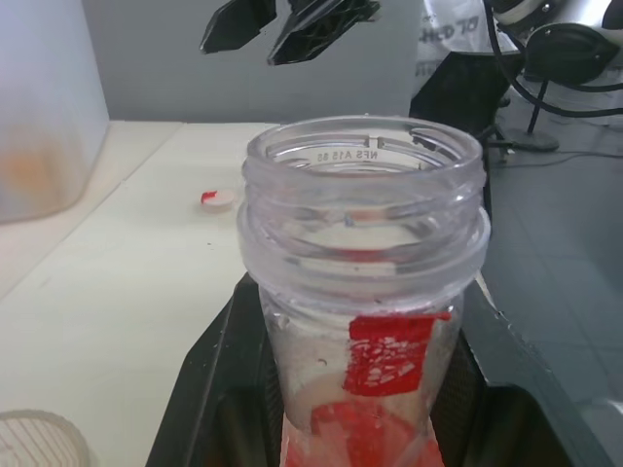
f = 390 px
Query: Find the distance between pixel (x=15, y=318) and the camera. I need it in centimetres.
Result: 28.9 cm.
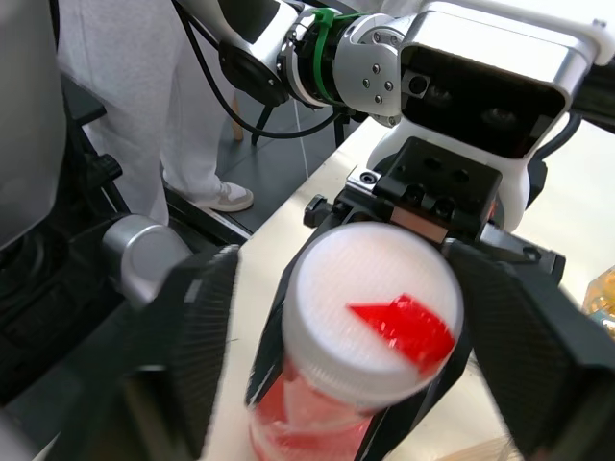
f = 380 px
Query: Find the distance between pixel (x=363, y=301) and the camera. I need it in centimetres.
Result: 8.6 cm.
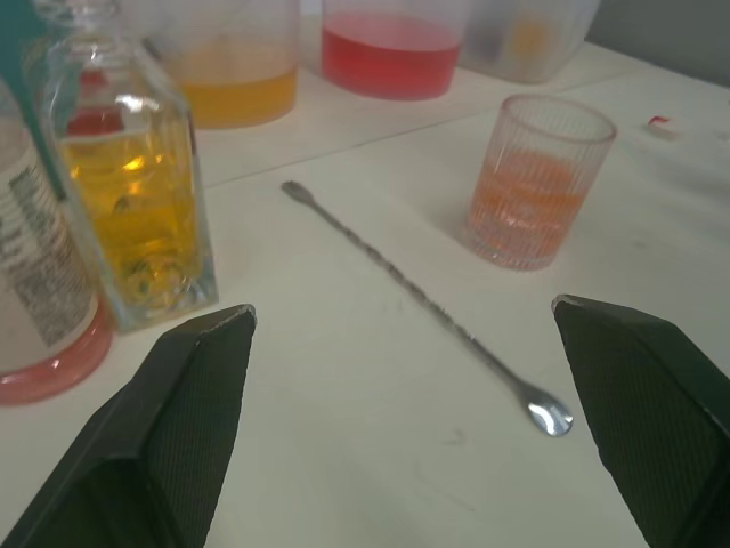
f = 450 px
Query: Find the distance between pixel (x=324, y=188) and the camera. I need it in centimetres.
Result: 36.9 cm.
